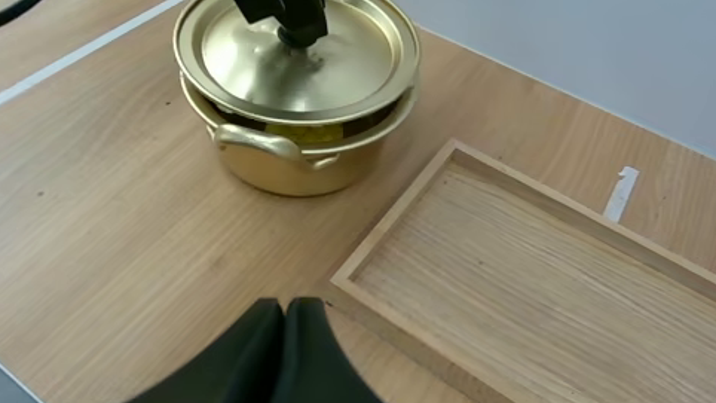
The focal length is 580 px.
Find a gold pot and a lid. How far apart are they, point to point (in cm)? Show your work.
Gold pot: at (300, 119), depth ≈ 35.0 cm
Lid: at (360, 67), depth ≈ 39.5 cm
Gap in the image plane ≈ 5.3 cm
Depth gap = 39.5 - 35.0 = 4.5 cm
Total distance = √(gap in the image plane² + depth gap²) = √(5.3² + 4.5²) = 7.0 cm
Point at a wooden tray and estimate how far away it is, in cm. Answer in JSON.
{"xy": [654, 375], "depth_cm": 34.3}
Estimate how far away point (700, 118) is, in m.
0.477
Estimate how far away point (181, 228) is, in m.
0.393
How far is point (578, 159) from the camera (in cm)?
47.7
